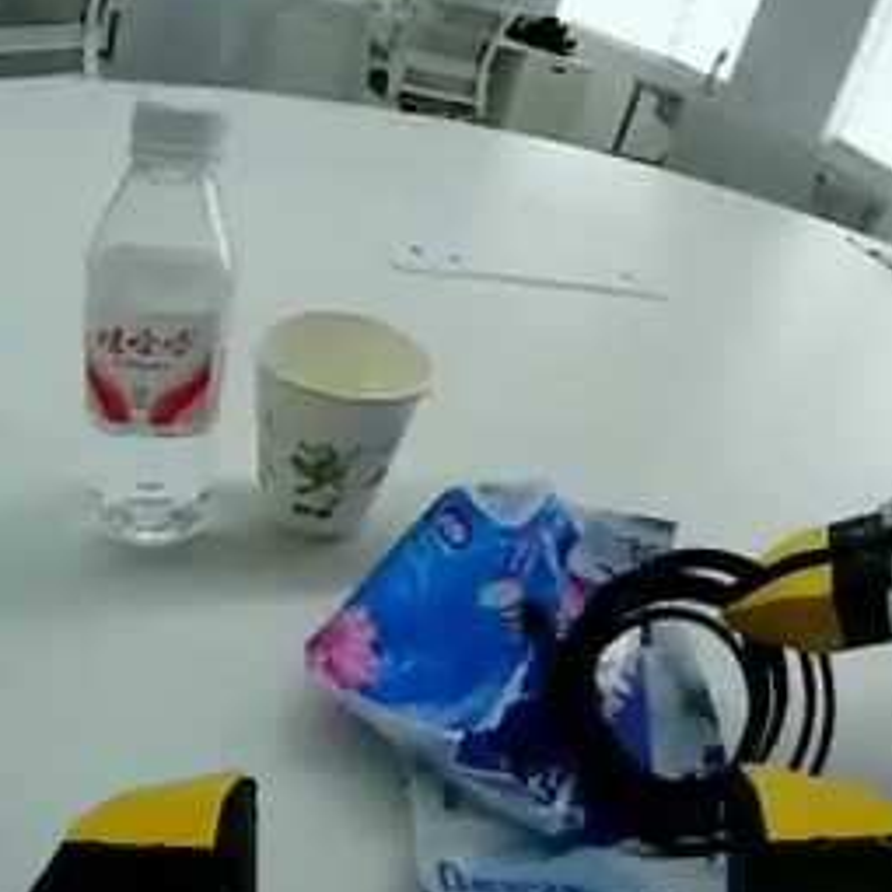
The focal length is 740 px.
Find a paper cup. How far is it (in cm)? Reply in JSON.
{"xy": [327, 439], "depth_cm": 27.8}
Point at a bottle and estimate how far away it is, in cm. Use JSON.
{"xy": [159, 271], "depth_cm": 21.2}
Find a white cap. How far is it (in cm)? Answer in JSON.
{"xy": [166, 131], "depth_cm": 19.3}
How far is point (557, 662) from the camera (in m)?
0.244
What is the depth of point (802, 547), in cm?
26.7
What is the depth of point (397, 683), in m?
0.235
